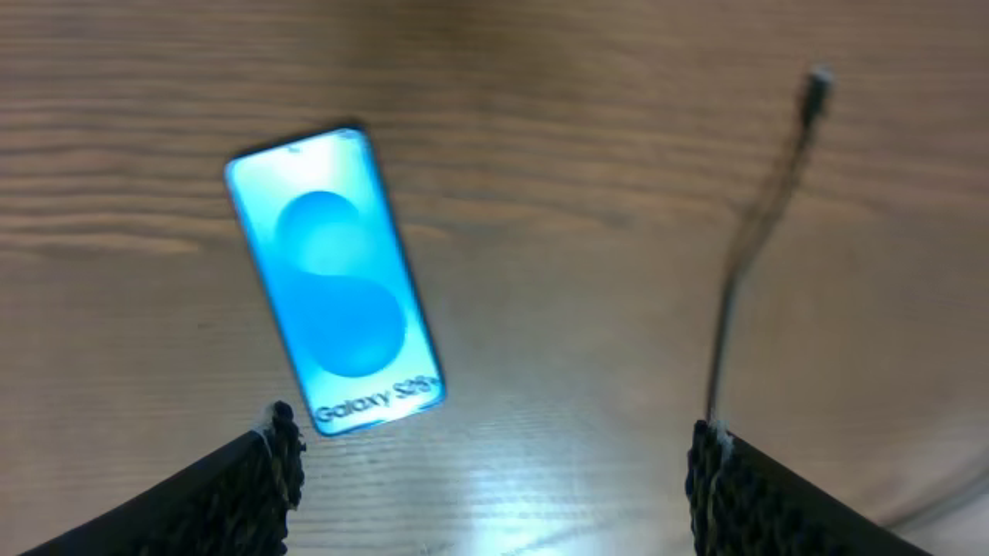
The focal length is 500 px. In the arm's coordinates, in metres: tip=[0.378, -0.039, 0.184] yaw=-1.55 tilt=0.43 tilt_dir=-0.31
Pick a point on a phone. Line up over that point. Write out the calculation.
Phone: pixel (306, 187)
Going straight down, the gripper lands at: (447, 321)
Gap right in the image ≈ -0.074 m
Gap up in the image ≈ 0.073 m
Image right, in the arm's axes = (cos(yaw), sin(yaw)) = (cos(-1.55), sin(-1.55)) = (0.021, -1.000)
Image up, in the arm's axes = (-sin(yaw), cos(yaw)) = (1.000, 0.021)
Move = gap right * image right + gap up * image up = -0.074 * (0.021, -1.000) + 0.073 * (1.000, 0.021) = (0.071, 0.076) m
Goal = tip + move = (0.378, -0.039) + (0.071, 0.076) = (0.449, 0.037) m
Length of the move = sqrt(0.071^2 + 0.076^2) = 0.104 m
Lined up before the move (within 0.02 m)? 0.104 >= 0.02, so no
